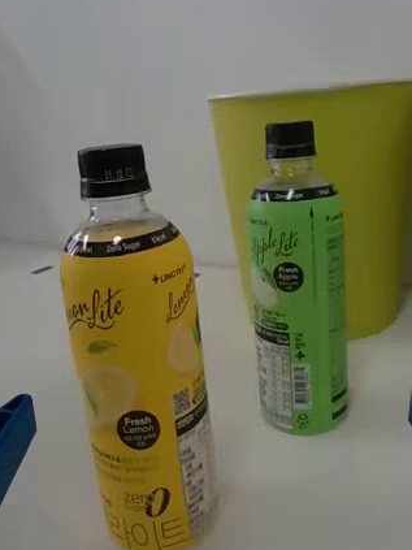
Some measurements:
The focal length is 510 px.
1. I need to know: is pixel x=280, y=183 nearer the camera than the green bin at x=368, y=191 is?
Yes
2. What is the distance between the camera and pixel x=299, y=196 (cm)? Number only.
30.1
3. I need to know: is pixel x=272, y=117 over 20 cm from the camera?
Yes
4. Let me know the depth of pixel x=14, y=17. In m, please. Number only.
0.801
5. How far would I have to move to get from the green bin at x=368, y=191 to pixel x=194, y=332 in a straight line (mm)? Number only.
243
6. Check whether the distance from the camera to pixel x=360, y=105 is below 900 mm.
Yes
